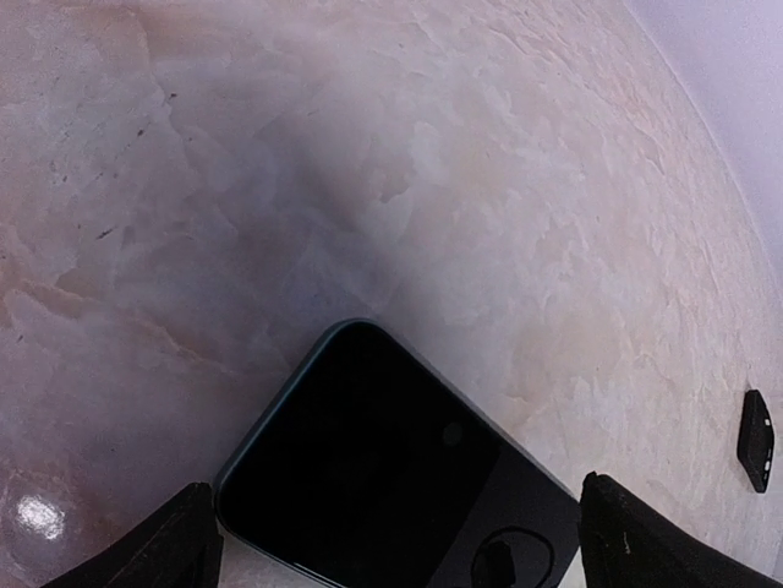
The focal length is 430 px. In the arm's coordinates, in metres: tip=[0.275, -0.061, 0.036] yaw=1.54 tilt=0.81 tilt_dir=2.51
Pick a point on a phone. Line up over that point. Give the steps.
Phone: at (371, 480)
Spot straight below the gripper: (354, 487)
Gap right in the image ≈ 0.005 m
Gap up in the image ≈ 0.002 m
Image right, in the arm's axes = (cos(yaw), sin(yaw)) = (cos(1.54), sin(1.54)) = (0.031, 1.000)
Image up, in the arm's axes = (-sin(yaw), cos(yaw)) = (-1.000, 0.031)
Move = gap right * image right + gap up * image up = 0.005 * (0.031, 1.000) + 0.002 * (-1.000, 0.031) = (-0.002, 0.005) m
Goal = tip + move = (0.275, -0.061) + (-0.002, 0.005) = (0.273, -0.056) m
Length of the move = sqrt((-0.002)^2 + 0.005^2) = 0.005 m
Lined up before the move (within 0.02 m)? 0.005 < 0.02, so yes
